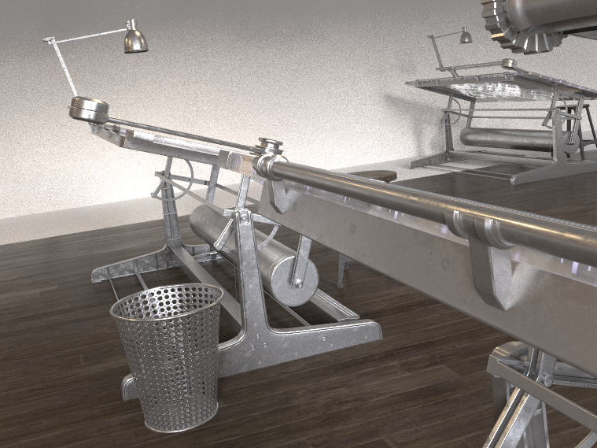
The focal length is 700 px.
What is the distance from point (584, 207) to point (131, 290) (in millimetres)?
2958

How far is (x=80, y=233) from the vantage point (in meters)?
5.61

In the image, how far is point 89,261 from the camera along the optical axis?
15.1 ft

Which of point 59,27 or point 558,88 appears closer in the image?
point 558,88

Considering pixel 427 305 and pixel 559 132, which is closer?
pixel 427 305

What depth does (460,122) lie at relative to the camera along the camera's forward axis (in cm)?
850

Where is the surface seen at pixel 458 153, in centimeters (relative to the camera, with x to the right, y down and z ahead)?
(167, -73, 725)

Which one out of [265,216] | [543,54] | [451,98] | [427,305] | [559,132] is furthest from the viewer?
[543,54]

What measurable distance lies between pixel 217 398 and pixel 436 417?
726mm

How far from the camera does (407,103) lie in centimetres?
822

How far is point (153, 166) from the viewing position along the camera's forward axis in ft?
24.0

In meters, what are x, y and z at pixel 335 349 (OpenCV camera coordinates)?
(0.14, 0.47, 2.66)

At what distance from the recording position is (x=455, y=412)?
82.8 inches

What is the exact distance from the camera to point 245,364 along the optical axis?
2.55m

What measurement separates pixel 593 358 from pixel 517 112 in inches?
353

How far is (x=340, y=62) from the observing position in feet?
25.8

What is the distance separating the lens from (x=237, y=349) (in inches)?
99.5

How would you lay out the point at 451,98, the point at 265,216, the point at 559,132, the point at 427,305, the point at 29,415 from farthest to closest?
the point at 451,98, the point at 559,132, the point at 427,305, the point at 29,415, the point at 265,216

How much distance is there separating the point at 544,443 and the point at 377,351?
1.54m

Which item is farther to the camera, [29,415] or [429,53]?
[429,53]

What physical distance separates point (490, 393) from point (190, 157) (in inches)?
49.0

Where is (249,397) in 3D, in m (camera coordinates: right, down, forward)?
(-0.16, 0.56, 2.35)

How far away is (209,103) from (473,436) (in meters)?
5.94
